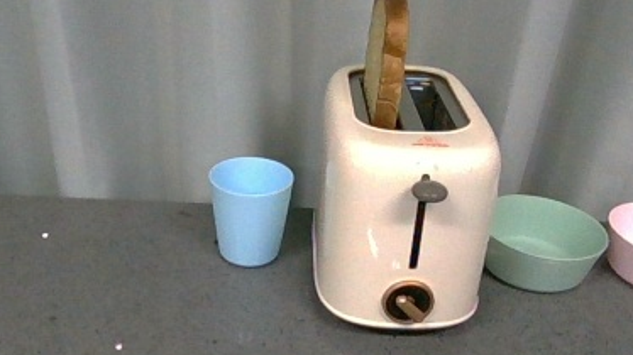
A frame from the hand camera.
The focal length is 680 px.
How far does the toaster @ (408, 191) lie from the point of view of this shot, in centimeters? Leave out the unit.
48.6
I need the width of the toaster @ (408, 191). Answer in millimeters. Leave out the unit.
132
